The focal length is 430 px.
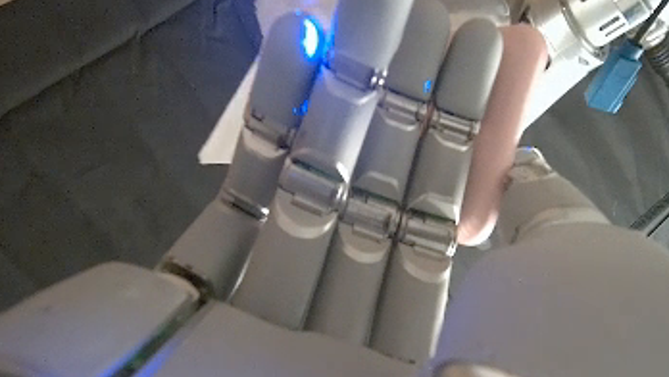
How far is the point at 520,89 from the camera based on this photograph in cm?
11.1

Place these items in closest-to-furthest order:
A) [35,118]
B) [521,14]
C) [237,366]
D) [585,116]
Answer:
[237,366]
[521,14]
[35,118]
[585,116]

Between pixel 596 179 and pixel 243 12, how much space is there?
743mm

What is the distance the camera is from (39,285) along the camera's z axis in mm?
558

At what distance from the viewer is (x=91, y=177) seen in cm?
56.2

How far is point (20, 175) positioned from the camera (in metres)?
0.54

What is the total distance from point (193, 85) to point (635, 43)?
0.52m

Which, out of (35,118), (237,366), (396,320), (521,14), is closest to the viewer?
(237,366)

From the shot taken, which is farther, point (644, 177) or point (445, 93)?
point (644, 177)

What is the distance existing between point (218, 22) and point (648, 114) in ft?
2.86

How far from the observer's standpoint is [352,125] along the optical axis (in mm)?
103

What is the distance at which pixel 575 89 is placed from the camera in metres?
0.81

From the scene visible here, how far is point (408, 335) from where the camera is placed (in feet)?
0.33

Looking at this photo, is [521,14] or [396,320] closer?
[396,320]

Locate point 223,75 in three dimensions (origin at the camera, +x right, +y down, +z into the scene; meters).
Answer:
(-0.144, -0.135, 0.599)

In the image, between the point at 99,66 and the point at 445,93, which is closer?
the point at 445,93

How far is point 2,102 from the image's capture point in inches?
20.60

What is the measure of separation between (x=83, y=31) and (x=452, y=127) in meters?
0.56

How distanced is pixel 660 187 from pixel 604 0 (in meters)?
0.98

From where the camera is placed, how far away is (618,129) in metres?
0.86

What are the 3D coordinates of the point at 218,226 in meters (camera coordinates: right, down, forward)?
(-0.027, 0.009, 0.102)

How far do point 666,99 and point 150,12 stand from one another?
997 mm

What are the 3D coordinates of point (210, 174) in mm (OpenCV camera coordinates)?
(-168, -15, 608)
